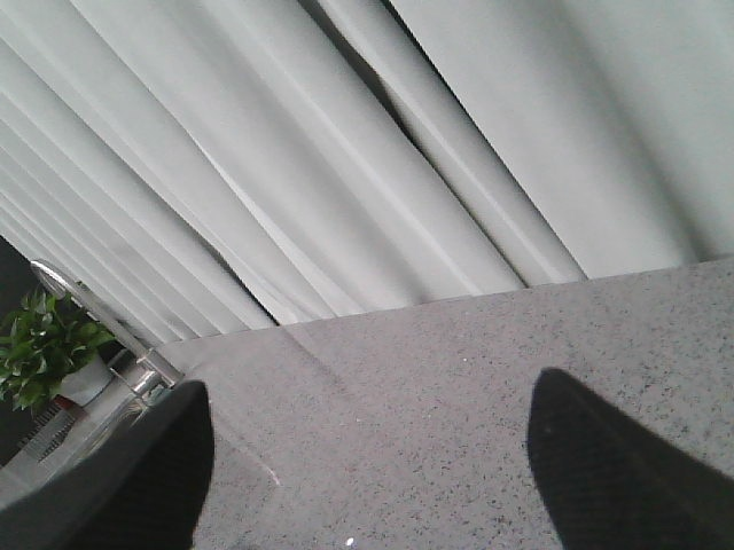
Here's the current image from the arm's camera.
From this vantage point, how far off is the surface at (x=318, y=42)?
Answer: 545 millimetres
Which is further off, the surface at (x=337, y=301) or the surface at (x=704, y=376)?
Answer: the surface at (x=337, y=301)
the depth at the surface at (x=466, y=62)?
Answer: 448 millimetres
